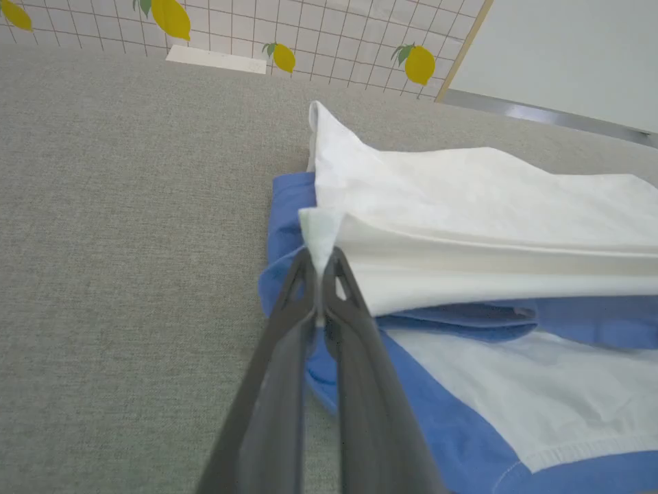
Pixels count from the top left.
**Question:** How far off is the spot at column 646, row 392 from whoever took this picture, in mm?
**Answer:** 211 mm.

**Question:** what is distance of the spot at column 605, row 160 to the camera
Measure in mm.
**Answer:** 405 mm.

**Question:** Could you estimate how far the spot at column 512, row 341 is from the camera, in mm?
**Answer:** 208 mm.

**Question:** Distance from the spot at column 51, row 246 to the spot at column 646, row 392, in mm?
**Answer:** 362 mm.

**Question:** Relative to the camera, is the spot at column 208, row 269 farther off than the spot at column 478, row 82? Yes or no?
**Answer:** No.

